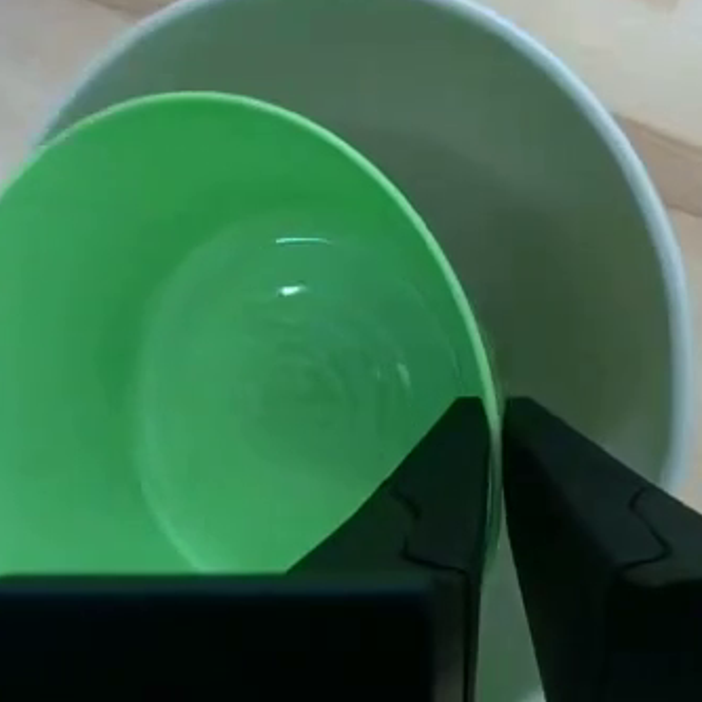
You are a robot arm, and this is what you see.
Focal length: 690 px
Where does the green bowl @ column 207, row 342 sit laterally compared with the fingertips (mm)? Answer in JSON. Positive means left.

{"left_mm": 59}

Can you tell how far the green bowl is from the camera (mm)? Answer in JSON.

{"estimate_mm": 142}

